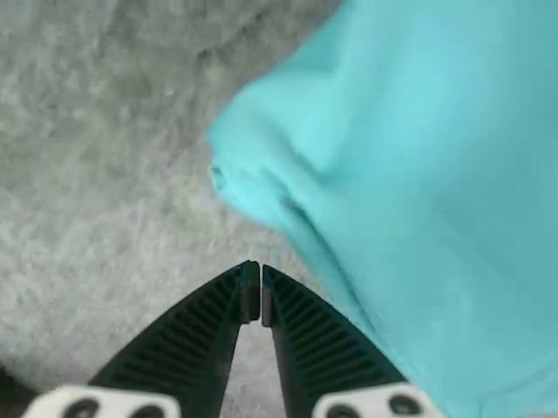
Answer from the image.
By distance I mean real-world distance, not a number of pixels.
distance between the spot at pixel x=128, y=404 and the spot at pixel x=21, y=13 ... 12.9 cm
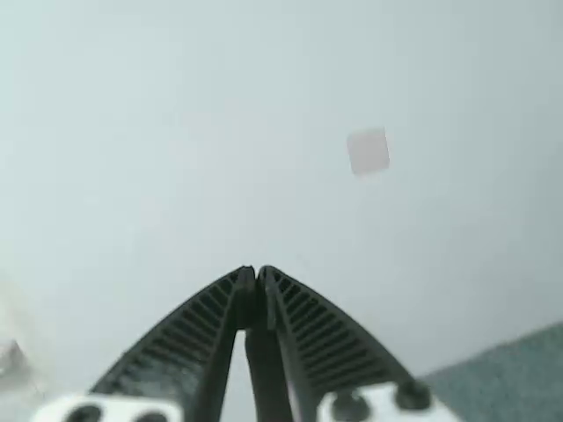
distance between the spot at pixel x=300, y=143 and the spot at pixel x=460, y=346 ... 43.7 cm
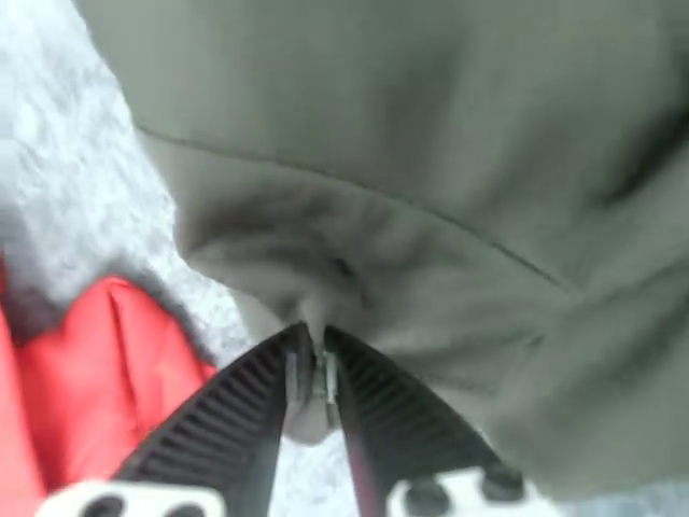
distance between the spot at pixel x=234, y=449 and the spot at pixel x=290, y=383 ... 3.1 cm
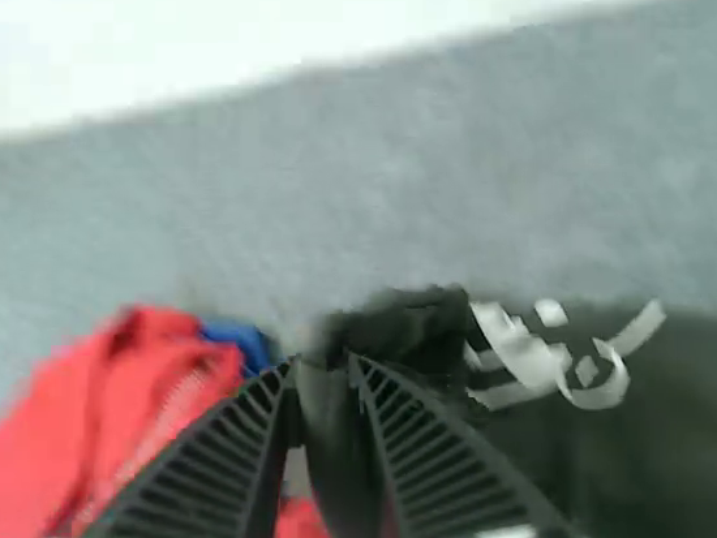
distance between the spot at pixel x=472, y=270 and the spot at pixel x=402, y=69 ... 11.6 cm
